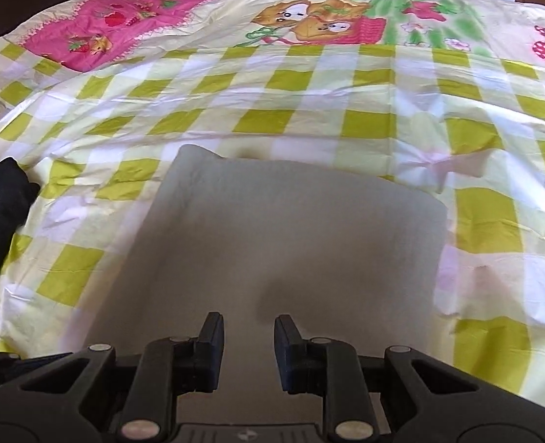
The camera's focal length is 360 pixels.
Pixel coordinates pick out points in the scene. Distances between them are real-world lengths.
Straight-line distance, the point at (330,27) to the point at (536,186): 500 millimeters.
The point at (218,139) has a depth from the camera of 357 millimeters.
Looking through the camera, the point at (290,141) is about 337 millimeters away.
The estimated distance from the point at (290,141) to the point at (450,21) is 541 millimeters.
The camera depth at the point at (450,21) is 591 millimeters.
